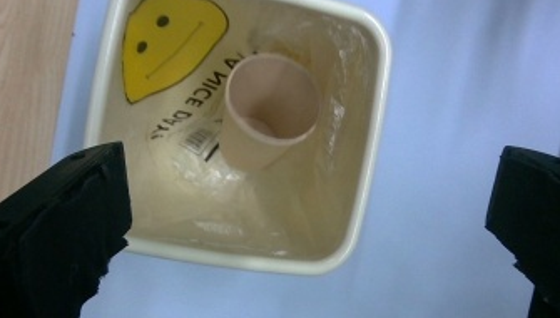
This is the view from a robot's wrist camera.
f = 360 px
[request] Please tell me the depth of point 271,307 as seen from the camera. No need to be exact. Use a full sentence.
[reply] The range from the camera to point 271,307 is 359 millimeters.
[request] What's the camera depth reading for point 358,64? No need to be exact. Use a full sentence.
[reply] From the viewpoint of this photo, point 358,64 is 216 millimeters away.
[request] dist point 358,64 to point 72,107? No need to be exact. Use a full sentence.
[reply] The estimated distance from point 72,107 to point 358,64 is 262 millimeters.
[request] Pick the nearer of point 72,107 and point 470,253. Use a full sentence.
[reply] Between point 72,107 and point 470,253, the lens is nearest to point 72,107.
[request] Checking: how far is point 213,193 from my camera right now? No need to be exact. Use a full sentence.
[reply] The camera sees point 213,193 at a depth of 323 millimeters.
[request] Find the distance between point 89,81 and the camera. No need to be exact. Use a full sentence.
[reply] The z-distance from the camera to point 89,81 is 325 millimeters.
[request] At what distance from the camera does point 413,77 appear? No need to be exact. Use a full sentence.
[reply] Point 413,77 appears at a camera distance of 356 millimeters.
